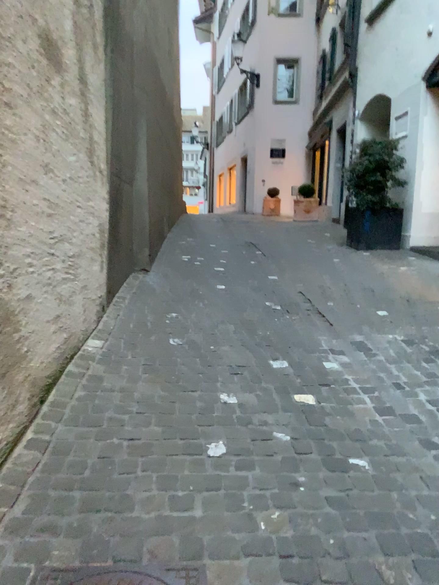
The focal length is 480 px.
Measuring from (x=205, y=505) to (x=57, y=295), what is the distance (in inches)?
51.4

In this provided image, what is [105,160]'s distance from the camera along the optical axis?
366 centimetres

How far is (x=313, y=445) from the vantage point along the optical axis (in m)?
2.11

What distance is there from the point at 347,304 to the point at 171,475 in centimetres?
277

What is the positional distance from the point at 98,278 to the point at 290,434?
6.10 ft

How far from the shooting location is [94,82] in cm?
328

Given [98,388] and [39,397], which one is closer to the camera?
[39,397]

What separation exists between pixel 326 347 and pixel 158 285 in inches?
75.8

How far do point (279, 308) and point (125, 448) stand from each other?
2.26 metres

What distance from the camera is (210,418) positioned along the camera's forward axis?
7.52ft

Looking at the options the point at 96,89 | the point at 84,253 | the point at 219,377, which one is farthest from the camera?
the point at 96,89

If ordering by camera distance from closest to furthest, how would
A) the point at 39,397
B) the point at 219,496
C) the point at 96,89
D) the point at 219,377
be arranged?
the point at 219,496
the point at 39,397
the point at 219,377
the point at 96,89

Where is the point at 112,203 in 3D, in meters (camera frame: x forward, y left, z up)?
(4.01, 0.89, 0.69)

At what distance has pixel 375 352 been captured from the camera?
3191mm

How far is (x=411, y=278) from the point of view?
4992 millimetres

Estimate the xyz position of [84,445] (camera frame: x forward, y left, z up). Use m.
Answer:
(2.01, 0.56, -0.67)

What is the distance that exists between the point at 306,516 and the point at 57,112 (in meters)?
2.24

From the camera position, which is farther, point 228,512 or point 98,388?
point 98,388

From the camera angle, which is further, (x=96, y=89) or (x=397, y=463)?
(x=96, y=89)

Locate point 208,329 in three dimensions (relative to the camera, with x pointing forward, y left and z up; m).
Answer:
(3.45, 0.08, -0.31)

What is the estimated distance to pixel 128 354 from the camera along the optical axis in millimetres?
2924

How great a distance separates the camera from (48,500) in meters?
1.69

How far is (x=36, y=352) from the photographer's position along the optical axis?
7.03 ft
